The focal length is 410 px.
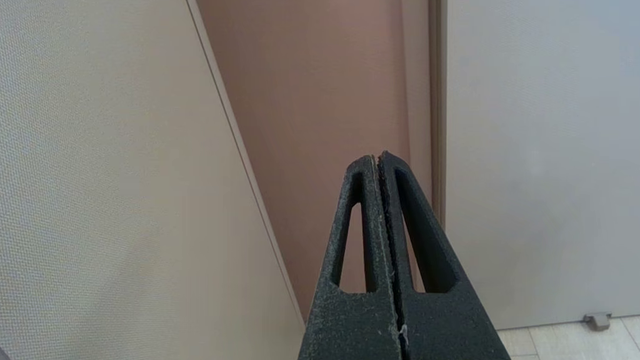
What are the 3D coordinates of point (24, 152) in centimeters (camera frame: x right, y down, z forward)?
(-14.9, -1.4, 21.2)

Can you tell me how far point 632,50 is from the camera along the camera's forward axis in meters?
0.49

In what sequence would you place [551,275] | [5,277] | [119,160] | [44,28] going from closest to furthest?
[5,277] < [44,28] < [119,160] < [551,275]

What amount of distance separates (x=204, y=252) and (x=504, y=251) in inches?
21.56

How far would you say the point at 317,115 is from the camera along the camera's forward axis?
63.2 cm

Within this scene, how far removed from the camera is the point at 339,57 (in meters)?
0.57

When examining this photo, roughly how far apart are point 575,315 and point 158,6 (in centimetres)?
91.1

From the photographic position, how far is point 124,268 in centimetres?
27.3

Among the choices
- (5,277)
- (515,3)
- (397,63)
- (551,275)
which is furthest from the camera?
(551,275)

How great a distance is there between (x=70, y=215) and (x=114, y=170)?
0.166ft

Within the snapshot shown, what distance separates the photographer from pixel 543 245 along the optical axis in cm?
69.7

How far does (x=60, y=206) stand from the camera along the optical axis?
0.750 feet

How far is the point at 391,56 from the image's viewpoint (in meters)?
0.57

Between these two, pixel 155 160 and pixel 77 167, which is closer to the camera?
pixel 77 167

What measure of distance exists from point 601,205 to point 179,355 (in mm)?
657

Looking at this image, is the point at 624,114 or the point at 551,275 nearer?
the point at 624,114

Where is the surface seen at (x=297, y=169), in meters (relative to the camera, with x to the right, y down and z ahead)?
(-0.037, -0.018, 0.696)

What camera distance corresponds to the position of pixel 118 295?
26.4 centimetres

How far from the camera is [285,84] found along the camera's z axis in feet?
1.99

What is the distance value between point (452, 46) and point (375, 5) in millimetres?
114

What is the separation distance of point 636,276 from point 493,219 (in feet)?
1.08

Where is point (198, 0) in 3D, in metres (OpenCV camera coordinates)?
(-0.161, -0.239, 0.551)

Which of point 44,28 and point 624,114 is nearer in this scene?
point 44,28
